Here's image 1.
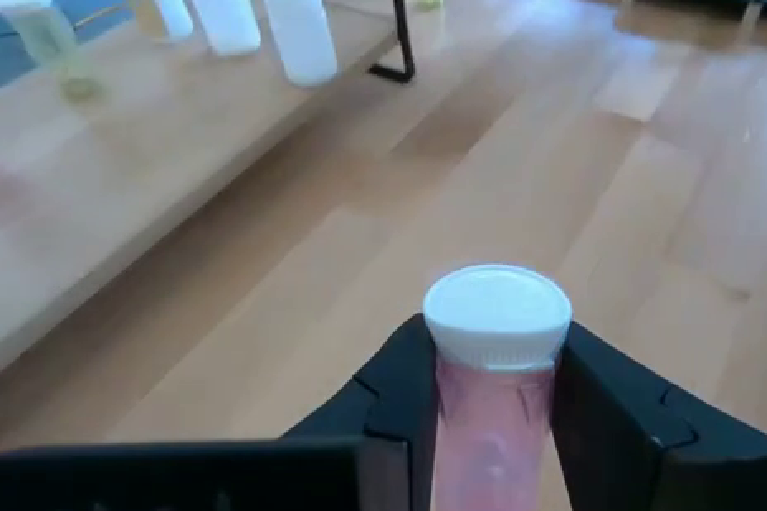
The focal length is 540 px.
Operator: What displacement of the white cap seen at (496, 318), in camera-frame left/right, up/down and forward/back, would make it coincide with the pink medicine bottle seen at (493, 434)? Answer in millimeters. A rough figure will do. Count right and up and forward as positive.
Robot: [0, -21, 2]
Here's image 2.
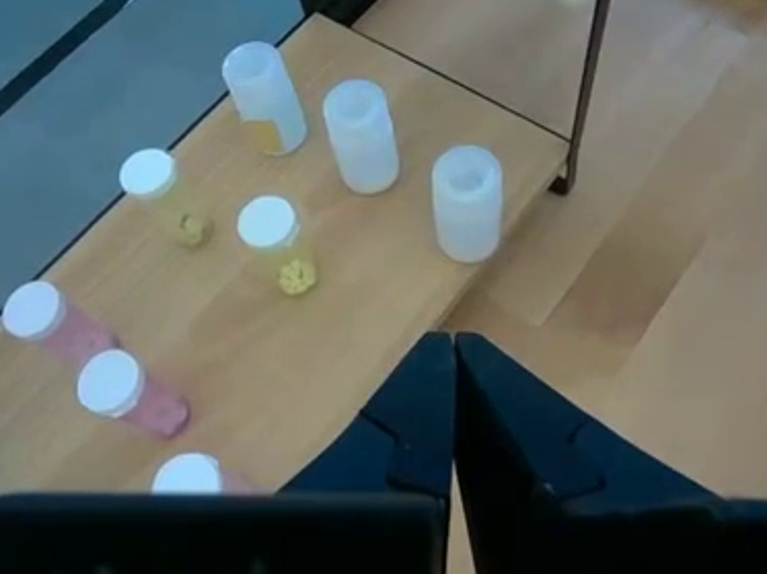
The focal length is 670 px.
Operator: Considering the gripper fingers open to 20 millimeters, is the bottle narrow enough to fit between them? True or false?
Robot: False.
